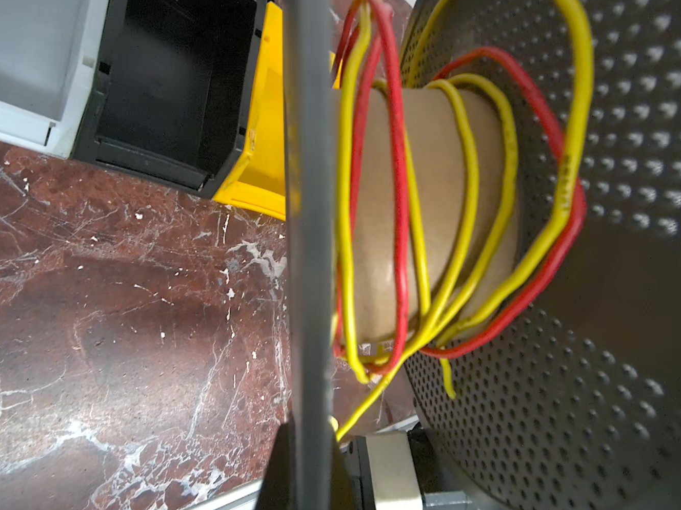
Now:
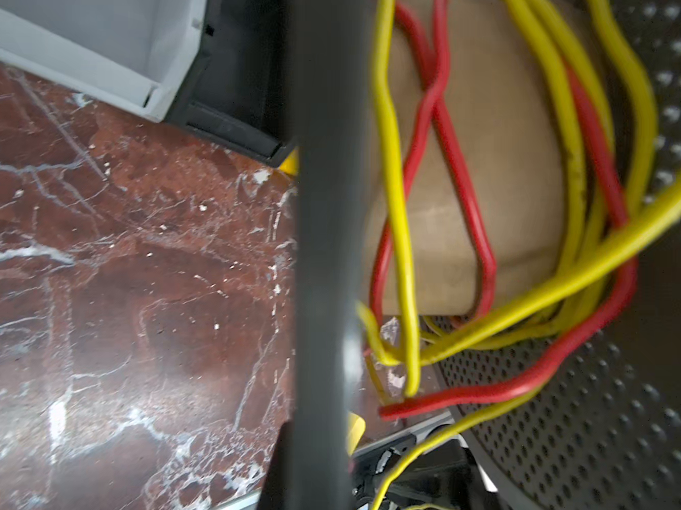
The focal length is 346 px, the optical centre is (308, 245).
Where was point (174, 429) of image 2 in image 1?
[121, 439]
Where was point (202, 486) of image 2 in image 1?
[157, 494]
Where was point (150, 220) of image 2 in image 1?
[79, 233]
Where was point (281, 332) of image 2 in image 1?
[238, 336]
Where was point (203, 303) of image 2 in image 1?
[145, 312]
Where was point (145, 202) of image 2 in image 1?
[72, 215]
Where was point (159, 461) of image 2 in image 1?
[105, 471]
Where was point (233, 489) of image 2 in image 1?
[192, 495]
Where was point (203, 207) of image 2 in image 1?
[139, 215]
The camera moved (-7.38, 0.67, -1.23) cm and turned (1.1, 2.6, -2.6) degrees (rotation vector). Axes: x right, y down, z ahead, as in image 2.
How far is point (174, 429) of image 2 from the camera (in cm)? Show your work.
Same point in image 1: (121, 439)
Lens distortion: small, but non-square pixels can throw off triangulation
Estimated depth: about 33.0 cm
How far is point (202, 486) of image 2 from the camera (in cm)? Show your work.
Same point in image 1: (157, 494)
Lens distortion: small, but non-square pixels can throw off triangulation
Estimated depth: about 35.4 cm
